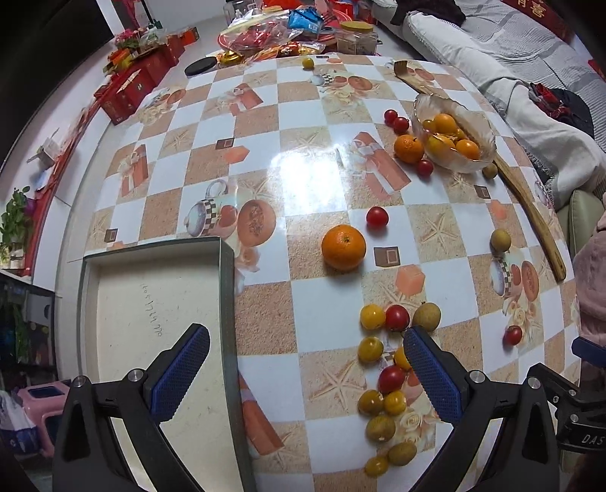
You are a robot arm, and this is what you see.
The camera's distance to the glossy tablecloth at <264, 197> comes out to 24 cm.
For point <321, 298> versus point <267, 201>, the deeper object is point <267, 201>.
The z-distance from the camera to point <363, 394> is 17 cm.
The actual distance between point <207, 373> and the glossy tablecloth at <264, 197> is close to 19 cm.
